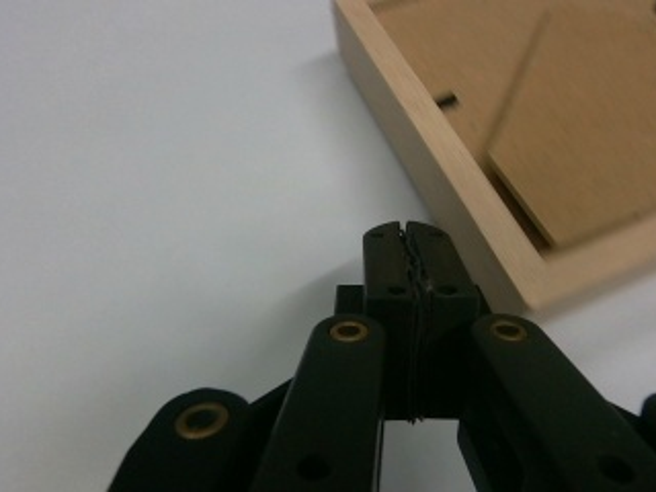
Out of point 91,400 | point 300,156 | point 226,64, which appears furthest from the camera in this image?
point 226,64

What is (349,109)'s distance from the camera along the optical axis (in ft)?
0.535

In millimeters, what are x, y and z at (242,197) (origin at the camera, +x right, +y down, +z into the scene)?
(-28, -16, 152)

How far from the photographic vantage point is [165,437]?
5.4 centimetres

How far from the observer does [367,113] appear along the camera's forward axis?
16.1 centimetres

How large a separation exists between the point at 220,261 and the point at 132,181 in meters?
0.049

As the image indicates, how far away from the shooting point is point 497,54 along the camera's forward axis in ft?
0.385

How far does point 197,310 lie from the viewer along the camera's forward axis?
5.30 inches

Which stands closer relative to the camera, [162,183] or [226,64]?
[162,183]

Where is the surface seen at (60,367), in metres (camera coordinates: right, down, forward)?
(-0.076, 0.035, 0.133)

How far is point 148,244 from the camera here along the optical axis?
148mm

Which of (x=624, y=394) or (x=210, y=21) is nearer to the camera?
(x=624, y=394)

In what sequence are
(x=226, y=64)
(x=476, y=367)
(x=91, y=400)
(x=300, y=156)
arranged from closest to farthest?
1. (x=476, y=367)
2. (x=91, y=400)
3. (x=300, y=156)
4. (x=226, y=64)

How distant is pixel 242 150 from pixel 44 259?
0.242ft

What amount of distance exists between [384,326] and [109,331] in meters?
0.098

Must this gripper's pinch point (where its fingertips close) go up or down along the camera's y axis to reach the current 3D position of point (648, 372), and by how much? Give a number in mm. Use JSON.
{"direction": "down", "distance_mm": 25}

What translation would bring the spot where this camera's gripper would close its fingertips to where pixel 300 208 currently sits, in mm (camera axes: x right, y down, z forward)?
(-27, -20, 34)

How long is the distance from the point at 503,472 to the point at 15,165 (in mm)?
190

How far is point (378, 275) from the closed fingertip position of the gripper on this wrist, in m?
0.037

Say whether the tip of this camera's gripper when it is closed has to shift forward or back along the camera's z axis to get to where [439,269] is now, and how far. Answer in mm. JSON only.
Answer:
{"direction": "back", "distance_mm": 37}

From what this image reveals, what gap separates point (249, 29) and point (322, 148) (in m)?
0.075

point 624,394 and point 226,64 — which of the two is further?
point 226,64

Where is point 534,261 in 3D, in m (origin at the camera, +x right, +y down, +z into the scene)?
(0.045, 0.003, 0.094)

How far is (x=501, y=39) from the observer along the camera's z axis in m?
0.121

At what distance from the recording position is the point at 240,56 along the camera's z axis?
0.185 m

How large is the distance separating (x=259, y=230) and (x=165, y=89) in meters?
0.080

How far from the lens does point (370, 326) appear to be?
66mm
